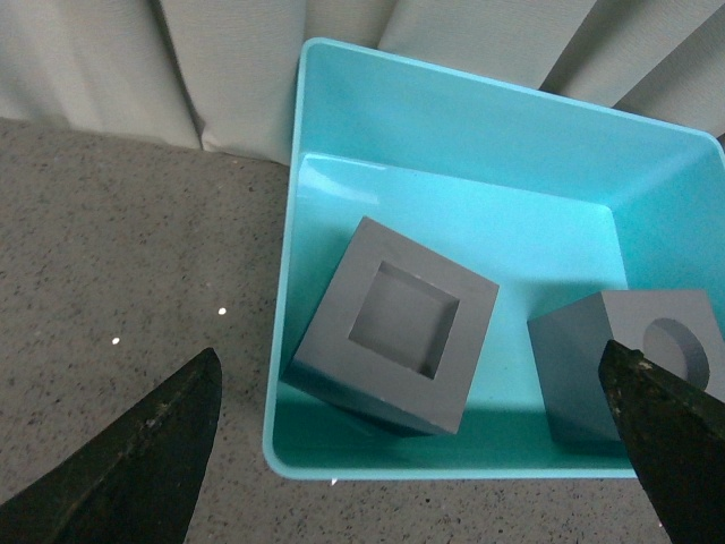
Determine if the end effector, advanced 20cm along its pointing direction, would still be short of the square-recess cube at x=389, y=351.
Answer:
no
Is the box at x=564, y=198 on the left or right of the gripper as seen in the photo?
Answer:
Hmm, right.
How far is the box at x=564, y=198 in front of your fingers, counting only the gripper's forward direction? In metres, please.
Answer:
The box at x=564, y=198 is 0.315m ahead.
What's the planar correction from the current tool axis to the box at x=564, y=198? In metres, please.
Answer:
To line the gripper up with the box at x=564, y=198 in its own frame, it should move 0.177m to the right and 0.076m down.
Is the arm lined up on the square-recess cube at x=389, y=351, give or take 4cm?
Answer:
no
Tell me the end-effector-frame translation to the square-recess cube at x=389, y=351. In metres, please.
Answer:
Move 0.004m to the right, 0.084m down and 0.106m forward.
